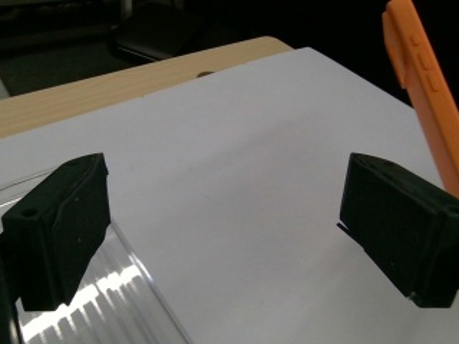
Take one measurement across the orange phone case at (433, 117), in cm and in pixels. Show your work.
Physical size ~ 2.4 cm
Edge pixels: (421, 123), (457, 108)
Size in pixels = sqrt((457 - 421)**2 + (123 - 108)**2) = 39 px
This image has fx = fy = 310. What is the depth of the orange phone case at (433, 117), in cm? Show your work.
Distance = focal length * physical size / size in pixels = 310 * 2.4 / 39 = 19.1 cm
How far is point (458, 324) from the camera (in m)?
0.282
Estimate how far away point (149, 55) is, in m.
0.946
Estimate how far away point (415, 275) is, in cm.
7.4
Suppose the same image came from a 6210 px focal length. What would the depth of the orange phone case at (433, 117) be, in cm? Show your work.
Distance = focal length * physical size / size in pixels = 6210 * 2.4 / 39 = 382.2 cm
